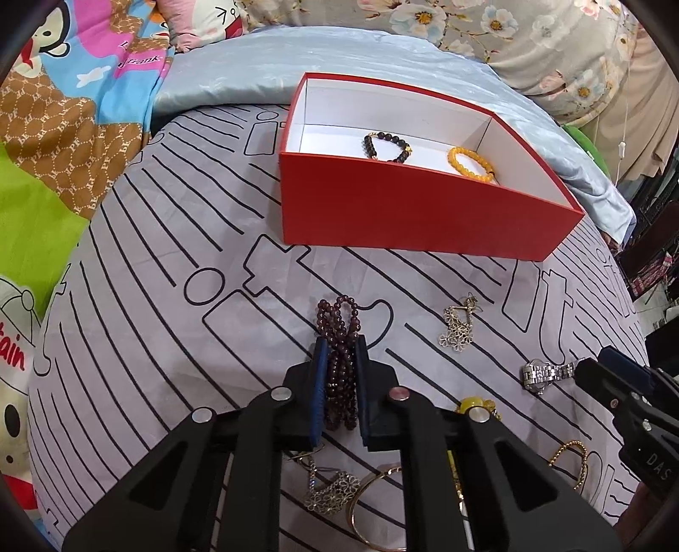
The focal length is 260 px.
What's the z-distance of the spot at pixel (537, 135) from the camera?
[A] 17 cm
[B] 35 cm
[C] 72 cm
[B] 35 cm
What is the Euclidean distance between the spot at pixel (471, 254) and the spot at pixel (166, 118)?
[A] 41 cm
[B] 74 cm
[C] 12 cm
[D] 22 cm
[A] 41 cm
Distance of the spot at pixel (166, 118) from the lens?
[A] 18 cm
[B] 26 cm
[B] 26 cm
